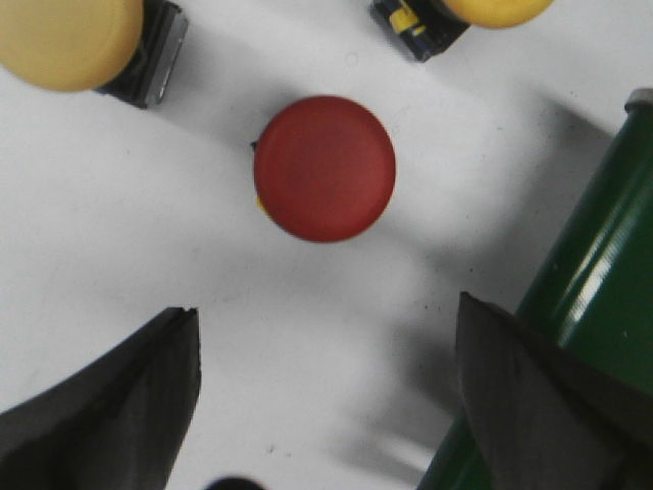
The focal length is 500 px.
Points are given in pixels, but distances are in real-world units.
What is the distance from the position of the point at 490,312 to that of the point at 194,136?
13.8 centimetres

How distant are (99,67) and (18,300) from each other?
0.128 meters

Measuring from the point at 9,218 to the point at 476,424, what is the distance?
186 mm

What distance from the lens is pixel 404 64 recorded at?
0.203m

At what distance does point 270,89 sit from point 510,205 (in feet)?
0.371

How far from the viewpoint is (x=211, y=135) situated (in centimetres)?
20.0

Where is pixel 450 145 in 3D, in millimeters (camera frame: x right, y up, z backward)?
(52, 32, -211)

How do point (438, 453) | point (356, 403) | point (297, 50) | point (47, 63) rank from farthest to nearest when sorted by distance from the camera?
point (356, 403), point (297, 50), point (438, 453), point (47, 63)

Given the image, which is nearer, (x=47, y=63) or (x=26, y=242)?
(x=47, y=63)

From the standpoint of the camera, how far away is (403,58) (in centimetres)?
20.3

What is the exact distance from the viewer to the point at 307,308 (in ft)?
0.715

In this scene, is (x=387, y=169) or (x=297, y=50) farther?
(x=297, y=50)

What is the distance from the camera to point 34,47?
119mm

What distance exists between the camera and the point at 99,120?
195 mm

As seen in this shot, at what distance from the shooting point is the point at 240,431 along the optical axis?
0.225 meters

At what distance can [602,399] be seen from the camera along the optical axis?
74 millimetres

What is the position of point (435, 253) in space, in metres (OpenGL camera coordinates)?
(0.047, -0.014, -0.219)

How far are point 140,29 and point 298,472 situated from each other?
0.197m

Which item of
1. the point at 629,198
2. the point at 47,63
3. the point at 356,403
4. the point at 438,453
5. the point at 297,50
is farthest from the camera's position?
the point at 356,403

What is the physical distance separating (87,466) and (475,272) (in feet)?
0.603

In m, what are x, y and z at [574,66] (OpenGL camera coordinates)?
(0.103, 0.065, -0.210)

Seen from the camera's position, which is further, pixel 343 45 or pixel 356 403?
pixel 356 403

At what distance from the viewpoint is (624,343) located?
15.6 cm
